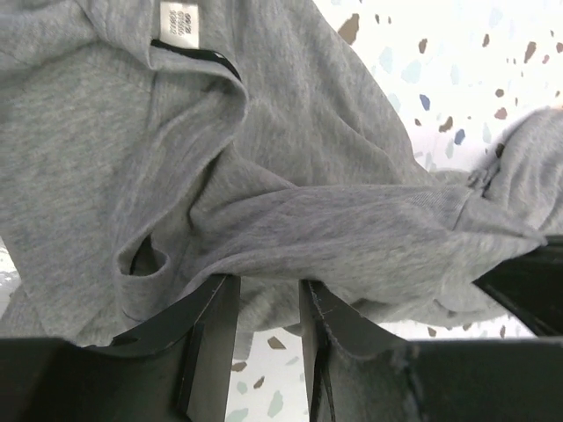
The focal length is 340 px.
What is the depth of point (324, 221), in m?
0.14
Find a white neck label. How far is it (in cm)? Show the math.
Position in the image: (179, 17)
Endpoints: (160, 25), (198, 25)
Size in pixels = 198 - 160 = 38 px
Physical size ~ 1.8 cm
Depth = focal length * physical size / size in pixels = 340 * 1.8 / 38 = 16.1 cm
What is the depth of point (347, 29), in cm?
23.0
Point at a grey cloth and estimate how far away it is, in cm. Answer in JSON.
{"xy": [276, 178], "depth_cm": 18.1}
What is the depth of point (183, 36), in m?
0.17
